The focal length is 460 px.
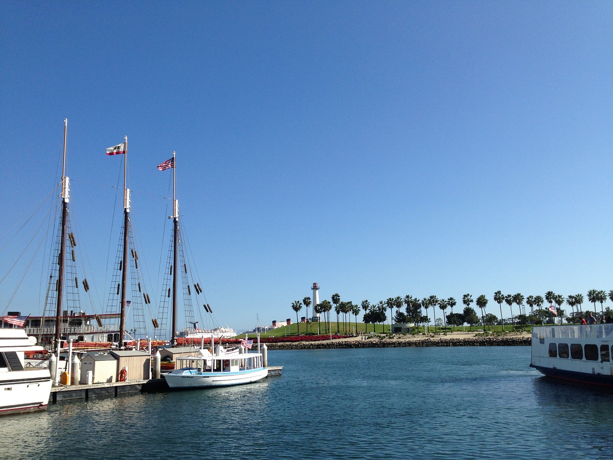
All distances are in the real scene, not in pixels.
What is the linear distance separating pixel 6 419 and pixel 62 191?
2877 cm

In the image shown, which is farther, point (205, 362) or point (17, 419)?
point (205, 362)

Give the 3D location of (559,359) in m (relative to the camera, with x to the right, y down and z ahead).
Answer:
(28.37, 14.49, 52.00)

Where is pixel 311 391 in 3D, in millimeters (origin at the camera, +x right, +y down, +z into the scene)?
(536, 18987, 54562)

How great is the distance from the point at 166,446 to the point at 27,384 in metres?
16.2

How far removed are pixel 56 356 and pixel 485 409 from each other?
136 feet

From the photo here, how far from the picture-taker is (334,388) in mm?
56688

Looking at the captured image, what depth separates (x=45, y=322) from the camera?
78500 mm

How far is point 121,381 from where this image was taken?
50.1 meters

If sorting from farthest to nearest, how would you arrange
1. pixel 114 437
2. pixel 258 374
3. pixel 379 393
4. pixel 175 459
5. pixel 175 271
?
pixel 175 271 → pixel 258 374 → pixel 379 393 → pixel 114 437 → pixel 175 459

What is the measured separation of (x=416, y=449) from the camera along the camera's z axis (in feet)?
90.4

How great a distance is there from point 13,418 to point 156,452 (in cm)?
1631

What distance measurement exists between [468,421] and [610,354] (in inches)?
780

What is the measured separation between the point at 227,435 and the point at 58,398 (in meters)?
21.7

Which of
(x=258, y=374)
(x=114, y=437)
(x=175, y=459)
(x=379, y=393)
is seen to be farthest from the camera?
(x=258, y=374)

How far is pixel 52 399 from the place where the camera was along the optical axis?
43.8 metres

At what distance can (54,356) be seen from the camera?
4712 cm

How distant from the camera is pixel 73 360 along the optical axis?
50.2 m

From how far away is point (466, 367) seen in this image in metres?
76.5

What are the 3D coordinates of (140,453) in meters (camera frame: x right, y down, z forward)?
(-9.84, 13.21, 27.38)

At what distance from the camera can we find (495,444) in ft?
91.2

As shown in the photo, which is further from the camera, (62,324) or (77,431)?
(62,324)

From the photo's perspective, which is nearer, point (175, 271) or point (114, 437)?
point (114, 437)
